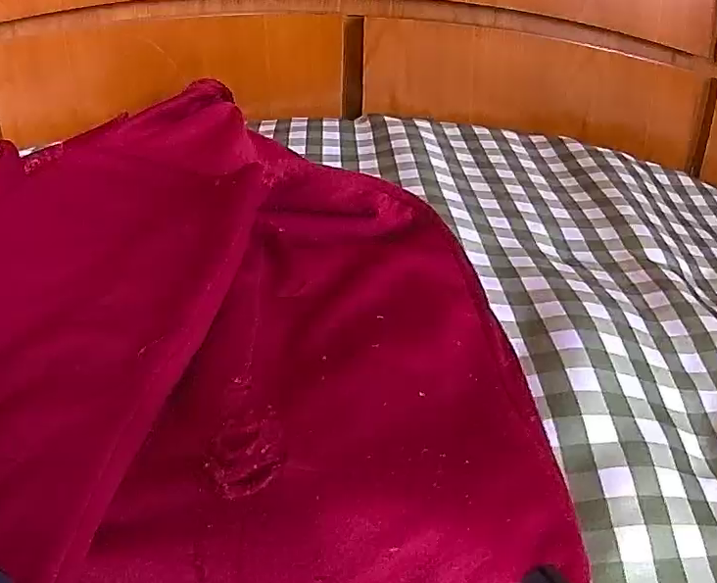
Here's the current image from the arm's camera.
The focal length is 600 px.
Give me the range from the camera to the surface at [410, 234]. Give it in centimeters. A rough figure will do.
~33 centimeters
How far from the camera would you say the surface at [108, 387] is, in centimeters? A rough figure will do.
~21 centimeters
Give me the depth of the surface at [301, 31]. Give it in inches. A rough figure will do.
~21 inches
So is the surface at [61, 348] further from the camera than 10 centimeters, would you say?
yes
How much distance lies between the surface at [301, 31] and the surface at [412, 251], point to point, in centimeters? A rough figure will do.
~32 centimeters
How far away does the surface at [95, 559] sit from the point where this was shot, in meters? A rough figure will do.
~0.16 meters
